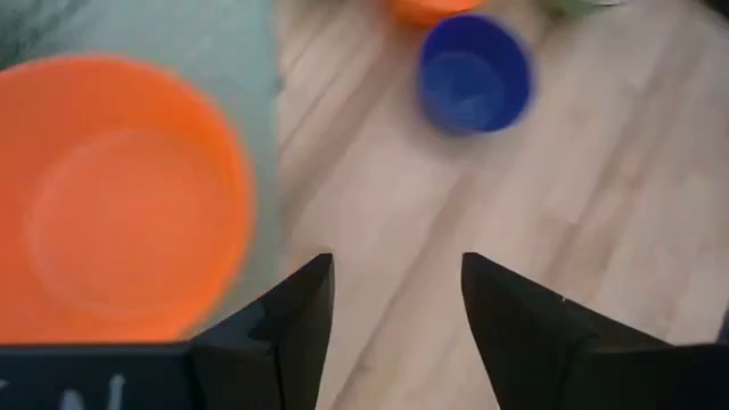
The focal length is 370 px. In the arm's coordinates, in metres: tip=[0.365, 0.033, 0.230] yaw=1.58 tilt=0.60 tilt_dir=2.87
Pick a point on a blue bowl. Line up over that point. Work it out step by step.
Blue bowl: at (476, 80)
Going straight down, the gripper lands at: (332, 287)
Gap right in the picture ~ 0.143 m
Gap up in the picture ~ 0.209 m
Picture right, in the arm's axes = (cos(yaw), sin(yaw)) = (cos(1.58), sin(1.58)) = (-0.009, 1.000)
Picture up, in the arm's axes = (-sin(yaw), cos(yaw)) = (-1.000, -0.009)
Move = gap right * picture right + gap up * picture up = 0.143 * (-0.009, 1.000) + 0.209 * (-1.000, -0.009) = (-0.210, 0.141) m
Target = tip + move = (0.365, 0.033) + (-0.210, 0.141) = (0.155, 0.174) m
Distance to move = sqrt((-0.210)**2 + 0.141**2) = 0.253 m
Lined up before the move (within 0.02 m)? 0.253 >= 0.02, so no
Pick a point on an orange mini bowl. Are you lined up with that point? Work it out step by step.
Orange mini bowl: at (128, 193)
Going straight down, the gripper lands at: (332, 287)
Gap right in the picture ~ -0.114 m
Gap up in the picture ~ 0.042 m
Picture right, in the arm's axes = (cos(yaw), sin(yaw)) = (cos(1.58), sin(1.58)) = (-0.009, 1.000)
Picture up, in the arm's axes = (-sin(yaw), cos(yaw)) = (-1.000, -0.009)
Move = gap right * picture right + gap up * picture up = -0.114 * (-0.009, 1.000) + 0.042 * (-1.000, -0.009) = (-0.041, -0.114) m
Target = tip + move = (0.365, 0.033) + (-0.041, -0.114) = (0.324, -0.081) m
Distance to move = sqrt((-0.041)**2 + (-0.114)**2) = 0.121 m
Lined up (within 0.02 m)? 0.121 >= 0.02, so no
